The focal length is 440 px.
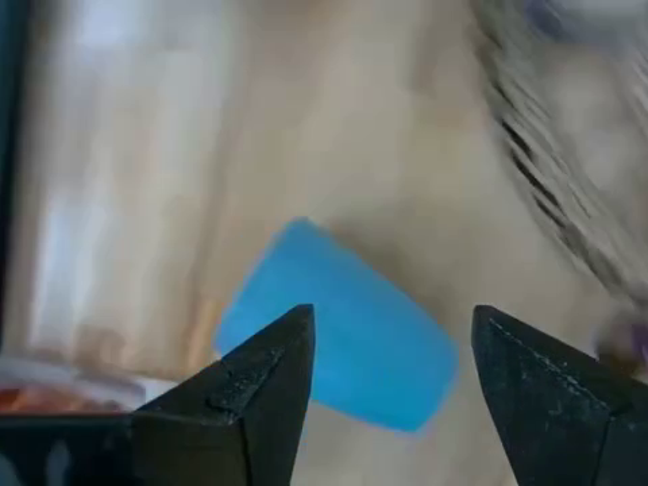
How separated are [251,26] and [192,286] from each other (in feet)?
0.52

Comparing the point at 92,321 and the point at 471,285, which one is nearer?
the point at 471,285

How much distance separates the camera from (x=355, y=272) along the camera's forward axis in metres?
0.21

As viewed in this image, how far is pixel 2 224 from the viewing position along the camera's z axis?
0.31m

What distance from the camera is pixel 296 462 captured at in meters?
0.28

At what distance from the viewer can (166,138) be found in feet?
0.90

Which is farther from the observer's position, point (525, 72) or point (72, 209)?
point (72, 209)

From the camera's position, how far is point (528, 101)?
21.4cm

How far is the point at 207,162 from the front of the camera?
0.879 ft

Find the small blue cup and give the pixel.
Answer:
(339, 331)

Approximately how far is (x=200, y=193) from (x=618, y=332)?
0.25 metres

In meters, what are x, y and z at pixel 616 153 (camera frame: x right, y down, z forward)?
(0.144, -0.044, 0.204)

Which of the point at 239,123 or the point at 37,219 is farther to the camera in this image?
the point at 37,219

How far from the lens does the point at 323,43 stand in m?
0.24

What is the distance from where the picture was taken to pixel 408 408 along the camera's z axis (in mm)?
191

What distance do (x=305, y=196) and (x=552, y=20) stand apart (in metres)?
0.15

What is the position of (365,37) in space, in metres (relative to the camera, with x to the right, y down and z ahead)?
(0.022, -0.111, 0.234)

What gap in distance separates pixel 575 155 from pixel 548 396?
0.18m
